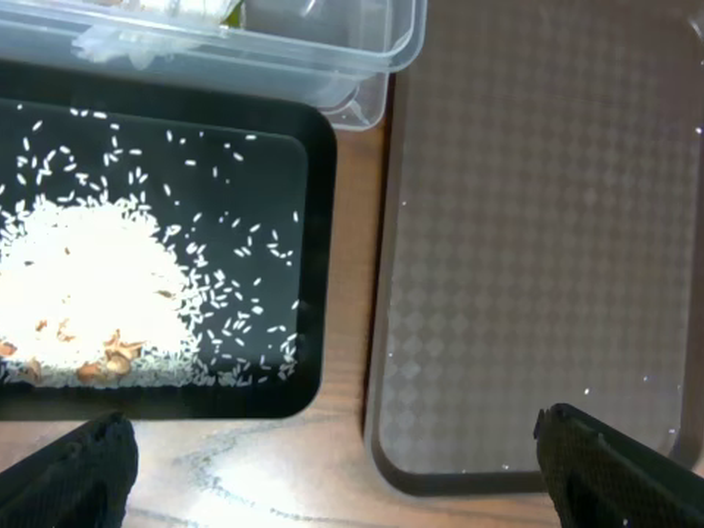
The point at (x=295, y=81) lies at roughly 26cm from the camera.
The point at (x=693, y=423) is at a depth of 41cm.
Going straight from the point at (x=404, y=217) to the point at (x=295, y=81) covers 12cm.
